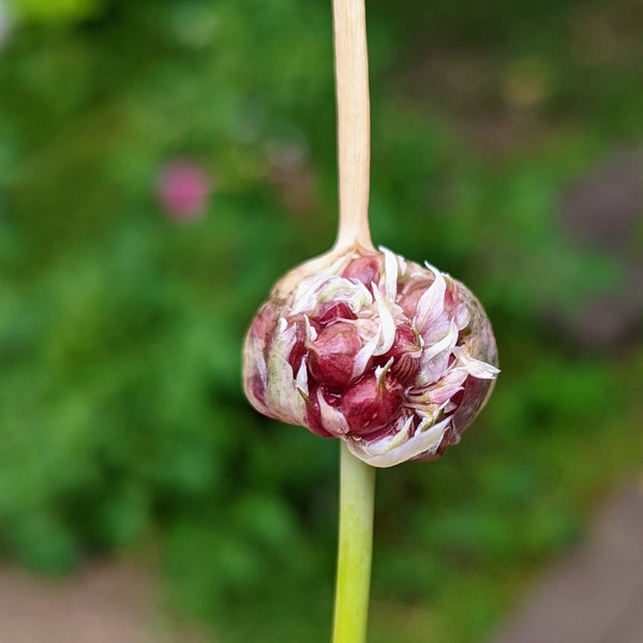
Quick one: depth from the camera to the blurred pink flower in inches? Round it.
around 34in
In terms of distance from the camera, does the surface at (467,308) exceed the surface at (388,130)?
no
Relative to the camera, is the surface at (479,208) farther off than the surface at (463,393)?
yes
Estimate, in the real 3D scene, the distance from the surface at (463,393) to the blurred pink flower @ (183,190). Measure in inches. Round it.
around 23in
